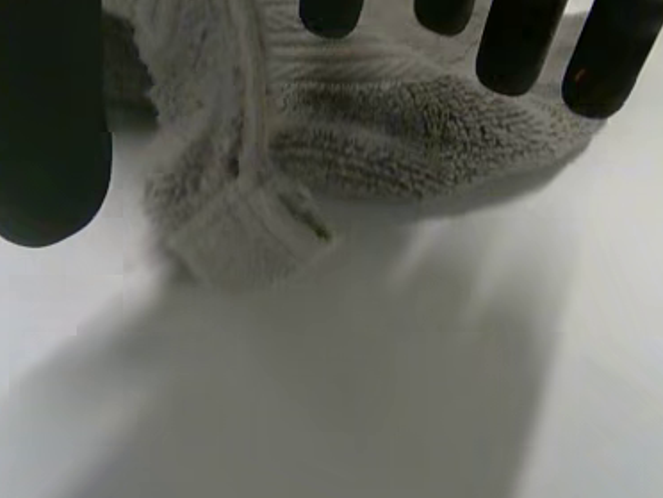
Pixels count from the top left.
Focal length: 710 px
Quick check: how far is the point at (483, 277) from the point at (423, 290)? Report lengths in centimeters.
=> Around 3.3 cm, point to point.
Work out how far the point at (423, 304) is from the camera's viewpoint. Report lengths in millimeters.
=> The point at (423, 304) sits about 292 mm away.
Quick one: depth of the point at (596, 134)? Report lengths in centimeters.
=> About 41.6 cm.
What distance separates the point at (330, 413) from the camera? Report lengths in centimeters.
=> Its depth is about 25.1 cm.
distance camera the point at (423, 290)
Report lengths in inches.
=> 11.6 in.
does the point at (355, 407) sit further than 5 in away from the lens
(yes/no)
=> yes
